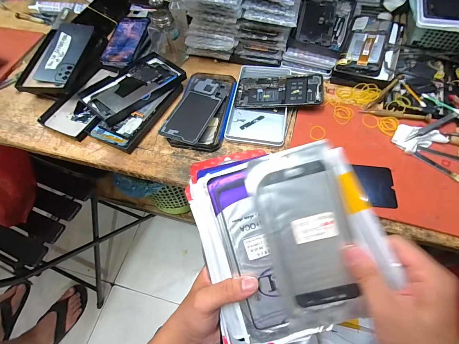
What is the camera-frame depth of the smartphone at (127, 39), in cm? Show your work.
Opposite edges: (140, 17), (114, 66)
Actual size across the line of sight: about 11.6 cm
Apparent size = sqrt((140 - 114)^2 + (66 - 17)^2) = 55 px
Focal length: about 260 px
Distance from the camera = focal length * actual size / apparent size = 260 * 11.6 / 55 = 54.8 cm
